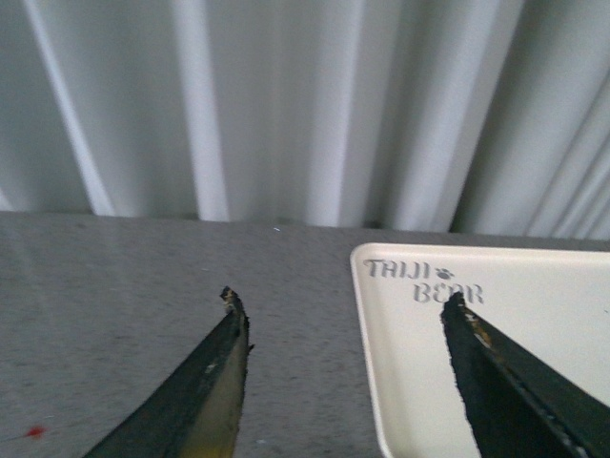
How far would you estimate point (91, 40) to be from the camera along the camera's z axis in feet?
1.255

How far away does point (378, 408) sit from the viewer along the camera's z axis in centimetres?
29.6

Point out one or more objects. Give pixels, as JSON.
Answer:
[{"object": "tray", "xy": [548, 329]}]

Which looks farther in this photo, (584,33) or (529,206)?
(529,206)

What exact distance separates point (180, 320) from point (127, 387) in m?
0.078

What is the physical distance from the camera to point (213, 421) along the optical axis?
0.073 meters

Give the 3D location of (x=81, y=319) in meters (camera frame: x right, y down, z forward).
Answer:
(-0.211, 0.080, 0.357)

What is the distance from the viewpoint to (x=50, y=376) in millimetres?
308

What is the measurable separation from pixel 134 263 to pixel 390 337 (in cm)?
28.8

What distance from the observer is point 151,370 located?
320 mm

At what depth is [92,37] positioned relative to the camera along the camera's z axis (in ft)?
1.250

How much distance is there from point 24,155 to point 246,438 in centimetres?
45.0

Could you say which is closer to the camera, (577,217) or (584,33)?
(584,33)

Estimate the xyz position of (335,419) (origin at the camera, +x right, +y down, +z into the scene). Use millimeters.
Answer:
(24, 143, 294)

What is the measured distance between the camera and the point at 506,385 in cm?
6.9

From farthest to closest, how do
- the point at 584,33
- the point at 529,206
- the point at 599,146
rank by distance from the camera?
the point at 529,206, the point at 599,146, the point at 584,33

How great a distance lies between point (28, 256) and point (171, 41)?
0.928 feet

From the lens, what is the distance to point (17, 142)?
0.469m
